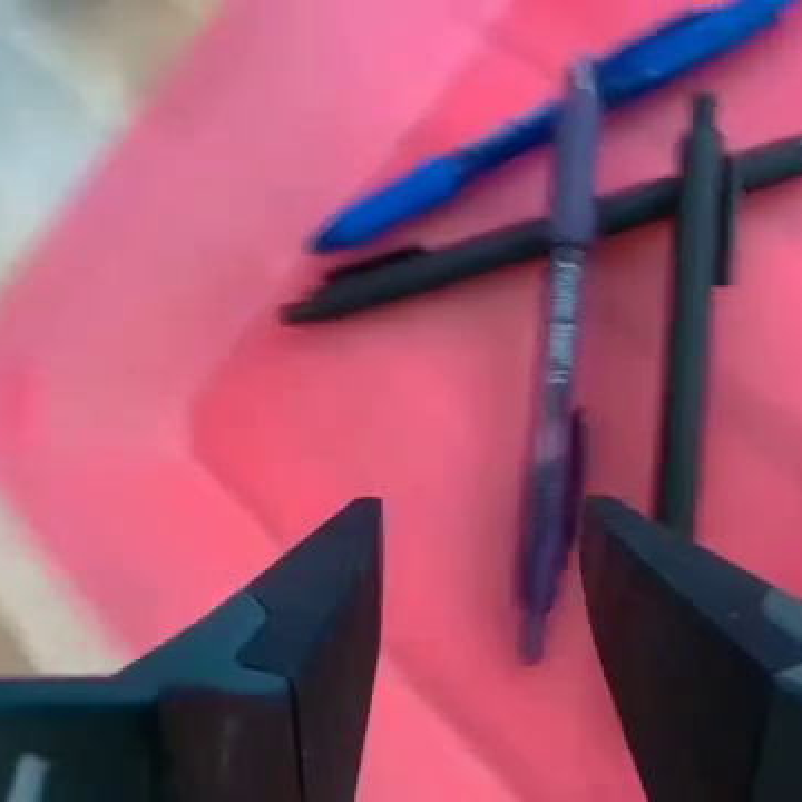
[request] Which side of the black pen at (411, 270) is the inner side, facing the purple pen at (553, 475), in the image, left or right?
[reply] right
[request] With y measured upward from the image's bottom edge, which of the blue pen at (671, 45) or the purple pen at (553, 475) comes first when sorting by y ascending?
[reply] the purple pen
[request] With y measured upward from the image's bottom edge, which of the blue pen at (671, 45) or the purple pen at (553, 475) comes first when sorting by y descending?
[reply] the blue pen
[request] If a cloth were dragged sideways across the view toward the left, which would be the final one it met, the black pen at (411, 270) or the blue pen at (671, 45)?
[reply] the black pen
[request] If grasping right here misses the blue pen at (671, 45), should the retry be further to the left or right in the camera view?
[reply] right
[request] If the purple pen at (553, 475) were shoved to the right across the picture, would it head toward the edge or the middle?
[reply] the edge
